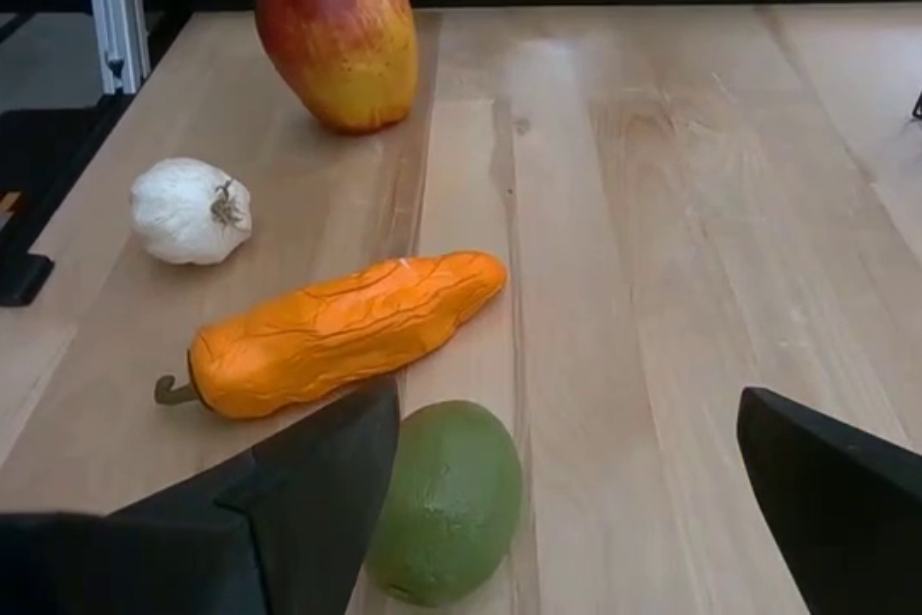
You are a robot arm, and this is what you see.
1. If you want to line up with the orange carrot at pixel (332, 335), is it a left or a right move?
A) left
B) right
A)
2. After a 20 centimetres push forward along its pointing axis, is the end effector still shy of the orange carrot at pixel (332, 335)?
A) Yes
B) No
B)
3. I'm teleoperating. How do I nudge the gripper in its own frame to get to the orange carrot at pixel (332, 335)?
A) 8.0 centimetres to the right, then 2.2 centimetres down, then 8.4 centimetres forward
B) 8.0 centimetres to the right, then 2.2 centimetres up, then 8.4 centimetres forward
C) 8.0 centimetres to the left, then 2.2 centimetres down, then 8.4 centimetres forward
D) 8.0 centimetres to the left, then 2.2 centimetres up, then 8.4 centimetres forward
C)
